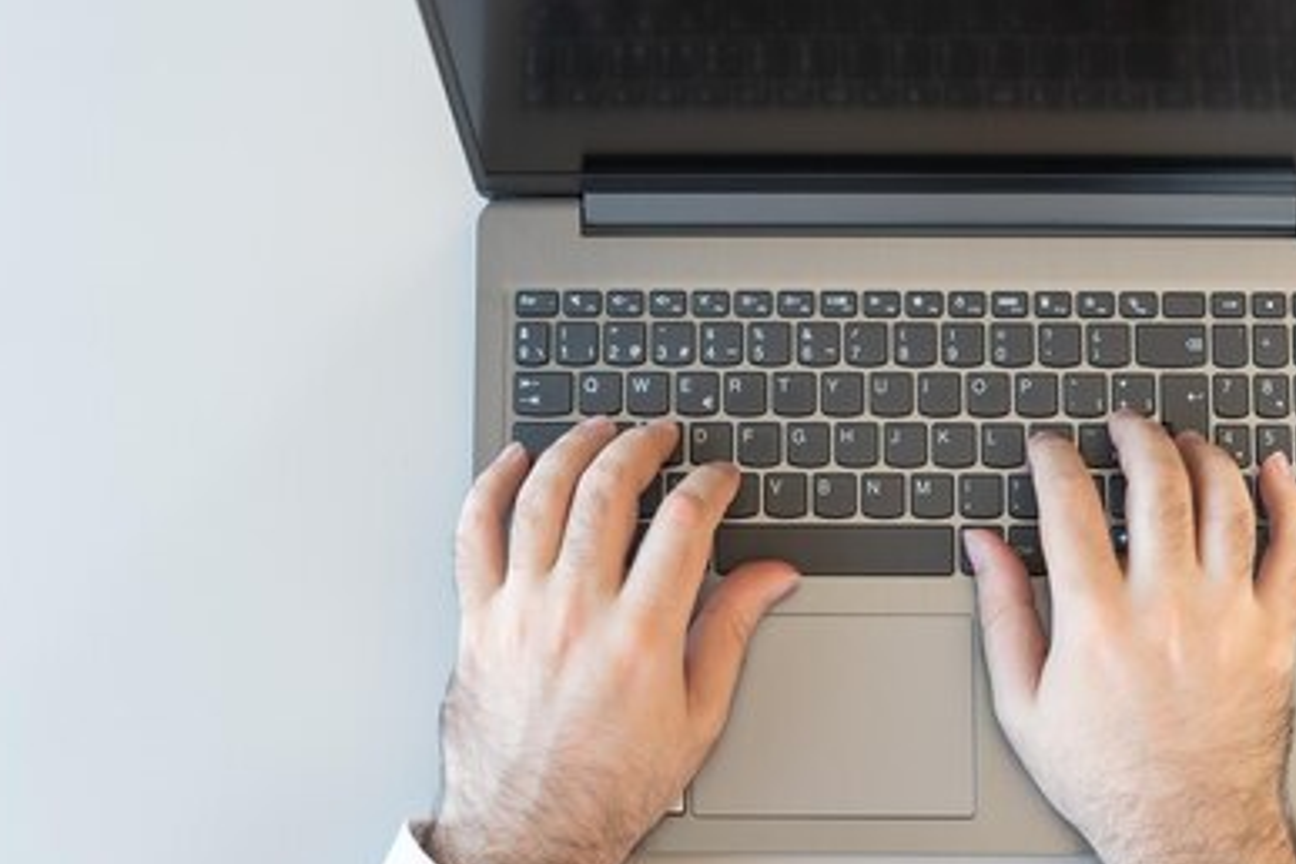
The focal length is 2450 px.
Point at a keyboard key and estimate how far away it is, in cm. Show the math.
Position in the image: (838, 547)
Edge pixels: (714, 544), (956, 554)
Span in pixels = sqrt((956 - 714)**2 + (554 - 544)**2) = 242 px
True span ~ 9.1 cm
Distance from the camera = focal length * true span / span in pixels = 2450 * 9.1 / 242 = 92.1 cm
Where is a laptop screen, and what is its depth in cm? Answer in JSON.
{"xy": [959, 31], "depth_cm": 85.5}
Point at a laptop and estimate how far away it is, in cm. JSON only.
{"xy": [969, 269], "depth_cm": 94.2}
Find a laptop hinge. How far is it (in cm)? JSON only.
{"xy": [942, 212], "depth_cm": 94.3}
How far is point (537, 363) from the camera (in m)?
0.944
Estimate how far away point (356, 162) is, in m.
0.980
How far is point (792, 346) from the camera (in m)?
0.941
